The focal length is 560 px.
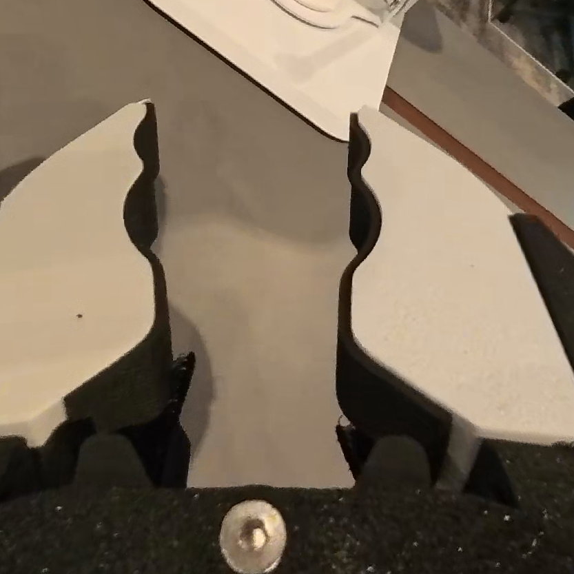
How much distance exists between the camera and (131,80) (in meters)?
0.24

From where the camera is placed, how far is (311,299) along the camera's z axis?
25.0 cm

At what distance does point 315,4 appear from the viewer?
1.065 ft

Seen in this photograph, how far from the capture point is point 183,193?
0.23 meters

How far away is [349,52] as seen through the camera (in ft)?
1.11

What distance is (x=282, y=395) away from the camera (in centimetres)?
22.6

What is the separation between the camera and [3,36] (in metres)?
0.21

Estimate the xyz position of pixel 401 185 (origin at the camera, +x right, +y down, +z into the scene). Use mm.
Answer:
(20, -19, 98)

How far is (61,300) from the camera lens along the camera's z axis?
0.251 ft

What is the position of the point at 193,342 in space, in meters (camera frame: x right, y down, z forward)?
(-0.035, 0.017, 0.211)

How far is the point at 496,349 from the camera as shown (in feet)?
0.24
